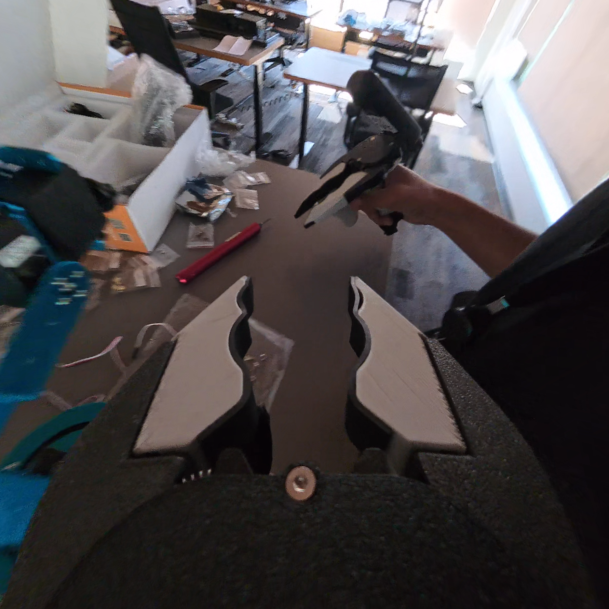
(1) Judge whether the spot at (290, 119) lies more than 100 cm away from the camera. (yes/no)
Solution: yes
(2) Pick the farther one: the spot at (44, 326) or the spot at (210, 43).
Solution: The spot at (210, 43) is farther.
(3) I want to know how far the spot at (217, 219) is from the camera. (Unit: centimeters) A rough figure will do.
Solution: 49 cm.
(4) How far into the scene is the spot at (41, 236), counting from the camera in centimeters? A rough figure will do.
Solution: Its depth is about 14 cm.
(5) Could you estimate how far the spot at (160, 337) is from the camera in centimeters? A rough figure will do.
Solution: Roughly 35 cm from the viewpoint.
(6) Please report the distance between the lens and the spot at (137, 91). (Unit: centimeters) A rough figure will do.
Solution: It's roughly 49 cm from the lens.
